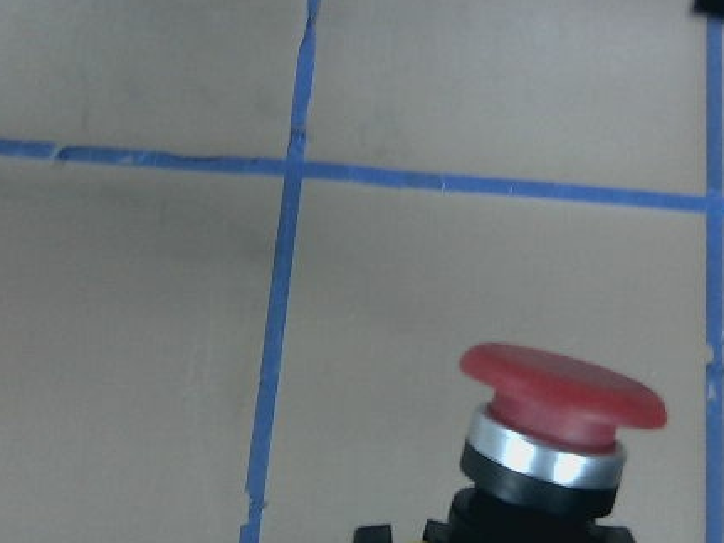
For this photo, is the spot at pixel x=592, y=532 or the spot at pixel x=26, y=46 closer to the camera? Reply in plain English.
The spot at pixel x=592, y=532 is closer to the camera.
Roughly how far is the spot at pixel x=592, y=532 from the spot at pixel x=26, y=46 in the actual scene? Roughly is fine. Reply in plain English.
Roughly 44 cm.
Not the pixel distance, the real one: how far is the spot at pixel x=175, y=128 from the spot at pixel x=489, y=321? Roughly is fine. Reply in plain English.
approx 21 cm
